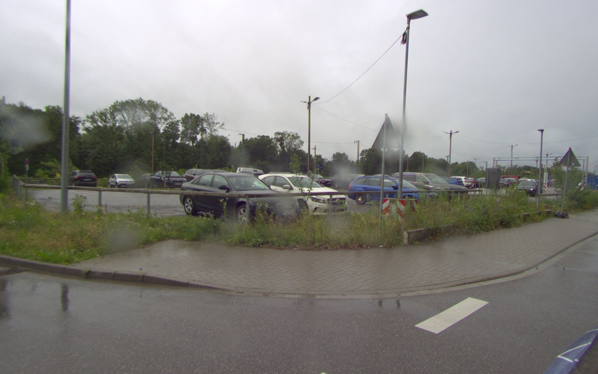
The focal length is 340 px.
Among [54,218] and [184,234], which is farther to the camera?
[54,218]

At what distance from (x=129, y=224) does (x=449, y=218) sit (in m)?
7.81

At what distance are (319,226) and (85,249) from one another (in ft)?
16.5

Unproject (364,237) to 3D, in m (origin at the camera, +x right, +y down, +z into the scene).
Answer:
(1.45, 1.07, 7.59)

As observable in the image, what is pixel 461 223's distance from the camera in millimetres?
9451

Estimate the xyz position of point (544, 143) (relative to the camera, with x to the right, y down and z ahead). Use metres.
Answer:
(14.95, -2.54, 20.88)

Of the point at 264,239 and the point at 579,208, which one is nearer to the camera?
the point at 264,239

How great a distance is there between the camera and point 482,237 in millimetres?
9580

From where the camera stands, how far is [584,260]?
6739mm

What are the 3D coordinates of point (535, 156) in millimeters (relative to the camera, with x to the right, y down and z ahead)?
(21107, -2590, 30552)

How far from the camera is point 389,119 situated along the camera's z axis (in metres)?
8.03

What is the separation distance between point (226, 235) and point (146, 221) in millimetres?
2110

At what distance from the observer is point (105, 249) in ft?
21.5

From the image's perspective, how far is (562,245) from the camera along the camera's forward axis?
26.3 feet

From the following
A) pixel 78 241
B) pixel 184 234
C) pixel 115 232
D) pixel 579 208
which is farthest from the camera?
pixel 579 208

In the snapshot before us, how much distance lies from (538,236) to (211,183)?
30.6 ft

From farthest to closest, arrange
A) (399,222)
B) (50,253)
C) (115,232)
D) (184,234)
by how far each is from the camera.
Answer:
(399,222) > (184,234) > (115,232) > (50,253)

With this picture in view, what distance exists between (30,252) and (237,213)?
13.9 ft

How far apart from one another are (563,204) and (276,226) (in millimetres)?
18466

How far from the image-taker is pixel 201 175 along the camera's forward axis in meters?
11.0

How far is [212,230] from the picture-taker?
7.90 metres

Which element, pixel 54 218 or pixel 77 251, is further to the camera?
pixel 54 218

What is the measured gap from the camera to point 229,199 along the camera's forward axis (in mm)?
9631
